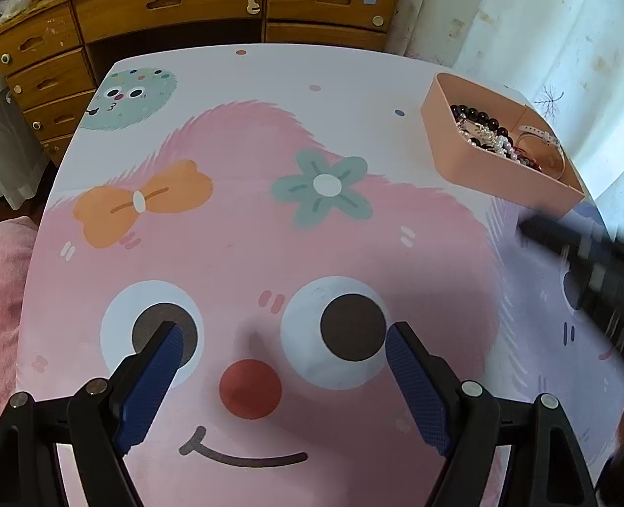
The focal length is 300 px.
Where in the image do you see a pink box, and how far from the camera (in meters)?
(474,156), 0.212 meters

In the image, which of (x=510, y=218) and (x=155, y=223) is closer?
(x=155, y=223)

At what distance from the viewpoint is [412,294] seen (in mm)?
192

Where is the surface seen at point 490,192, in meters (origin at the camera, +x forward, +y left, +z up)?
(0.247, -0.172, 0.056)

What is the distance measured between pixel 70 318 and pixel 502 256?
328 mm

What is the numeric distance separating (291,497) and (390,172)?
9.47 inches

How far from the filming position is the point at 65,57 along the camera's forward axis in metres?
0.483

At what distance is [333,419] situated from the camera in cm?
15.1

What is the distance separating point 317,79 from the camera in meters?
0.286

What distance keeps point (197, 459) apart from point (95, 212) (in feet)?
0.602

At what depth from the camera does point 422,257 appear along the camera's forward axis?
205 millimetres

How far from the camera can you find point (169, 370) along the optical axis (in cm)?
9.7

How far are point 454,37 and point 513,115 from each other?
30.6 cm

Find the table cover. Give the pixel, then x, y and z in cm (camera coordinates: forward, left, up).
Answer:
(233, 247), at (18.7, 5.0, 0.4)

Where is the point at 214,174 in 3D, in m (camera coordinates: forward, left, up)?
(0.210, 0.071, 0.058)

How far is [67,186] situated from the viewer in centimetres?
18.6

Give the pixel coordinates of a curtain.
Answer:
(577,12)

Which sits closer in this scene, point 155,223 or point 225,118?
point 155,223

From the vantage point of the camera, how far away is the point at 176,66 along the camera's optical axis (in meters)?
0.272
